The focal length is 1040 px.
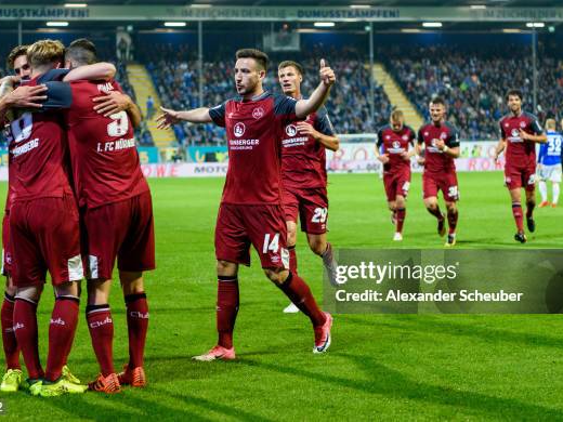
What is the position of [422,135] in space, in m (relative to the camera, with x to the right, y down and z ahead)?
(2.40, -1.28, 17.72)

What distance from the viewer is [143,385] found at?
22.4 feet

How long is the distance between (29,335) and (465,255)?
4272 mm

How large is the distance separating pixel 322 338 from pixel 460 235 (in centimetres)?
1116

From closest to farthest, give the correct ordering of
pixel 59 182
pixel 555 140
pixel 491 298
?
pixel 59 182, pixel 491 298, pixel 555 140

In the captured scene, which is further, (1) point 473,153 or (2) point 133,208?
(1) point 473,153

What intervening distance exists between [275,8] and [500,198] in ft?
109

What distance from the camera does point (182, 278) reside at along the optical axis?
511 inches

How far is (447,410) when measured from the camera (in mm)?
6116

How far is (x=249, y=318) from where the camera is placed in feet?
32.3

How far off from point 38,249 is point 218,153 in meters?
42.2

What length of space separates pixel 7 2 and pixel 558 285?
50.5m

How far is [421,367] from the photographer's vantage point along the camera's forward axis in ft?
24.3

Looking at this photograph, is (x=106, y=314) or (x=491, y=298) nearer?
(x=106, y=314)

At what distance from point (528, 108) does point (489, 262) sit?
53.5 metres

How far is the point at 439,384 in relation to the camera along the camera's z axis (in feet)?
22.4

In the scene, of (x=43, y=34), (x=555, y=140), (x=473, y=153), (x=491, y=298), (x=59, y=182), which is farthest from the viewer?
(x=43, y=34)

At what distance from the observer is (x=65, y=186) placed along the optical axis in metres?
6.40

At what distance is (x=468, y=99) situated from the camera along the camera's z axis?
202 feet

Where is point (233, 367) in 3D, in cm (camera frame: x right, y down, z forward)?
(-35, 113, 750)

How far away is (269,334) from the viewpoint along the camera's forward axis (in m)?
8.91

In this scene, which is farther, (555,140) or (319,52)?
(319,52)

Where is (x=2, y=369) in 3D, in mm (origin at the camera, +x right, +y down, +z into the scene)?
(-1993, 1134, 7403)
